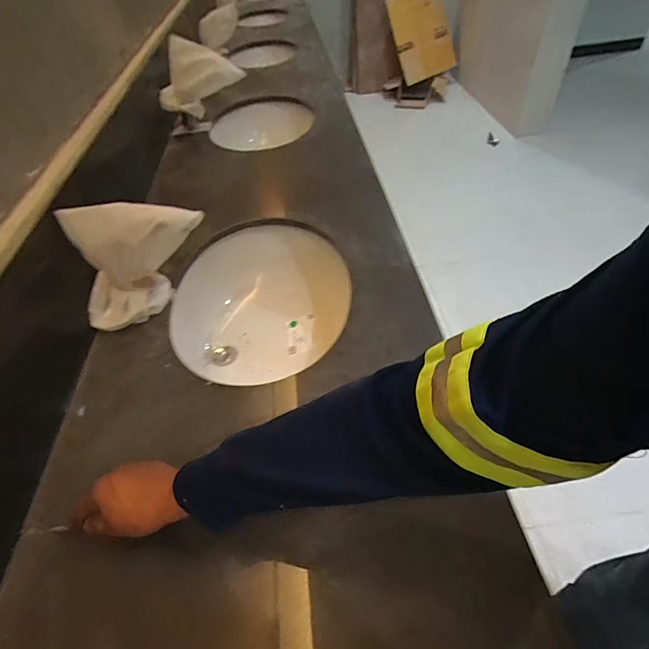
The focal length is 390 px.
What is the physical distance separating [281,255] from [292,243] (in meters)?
0.048

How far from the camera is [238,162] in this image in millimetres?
1173

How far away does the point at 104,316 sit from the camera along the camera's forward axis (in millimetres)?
679

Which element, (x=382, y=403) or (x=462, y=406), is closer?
(x=462, y=406)

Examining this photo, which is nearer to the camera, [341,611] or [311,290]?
[341,611]

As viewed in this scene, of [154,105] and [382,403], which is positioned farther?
[154,105]

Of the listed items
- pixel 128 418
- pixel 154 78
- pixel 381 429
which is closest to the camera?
pixel 381 429

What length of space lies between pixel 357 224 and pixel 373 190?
13.8 centimetres

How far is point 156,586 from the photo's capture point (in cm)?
41.6

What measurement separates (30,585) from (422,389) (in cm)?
47.8

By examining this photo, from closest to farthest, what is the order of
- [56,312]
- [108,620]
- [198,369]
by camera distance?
[108,620] < [56,312] < [198,369]

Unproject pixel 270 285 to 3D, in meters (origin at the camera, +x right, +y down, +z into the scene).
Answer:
(-0.132, -0.096, 0.960)

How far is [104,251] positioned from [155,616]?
1.664 ft

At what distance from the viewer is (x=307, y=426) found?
1.072 feet

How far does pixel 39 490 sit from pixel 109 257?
348mm

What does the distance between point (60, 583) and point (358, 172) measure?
1.110 metres

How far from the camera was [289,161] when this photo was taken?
1.165m

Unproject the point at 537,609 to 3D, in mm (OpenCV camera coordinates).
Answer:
(213, 285, 394)

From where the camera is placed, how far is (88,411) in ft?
1.870

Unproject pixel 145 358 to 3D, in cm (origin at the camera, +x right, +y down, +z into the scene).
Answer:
(-28.8, 5.5, 63.2)

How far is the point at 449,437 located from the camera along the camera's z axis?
0.248m

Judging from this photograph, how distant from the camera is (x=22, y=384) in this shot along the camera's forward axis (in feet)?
2.007

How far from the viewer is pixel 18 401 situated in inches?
23.55
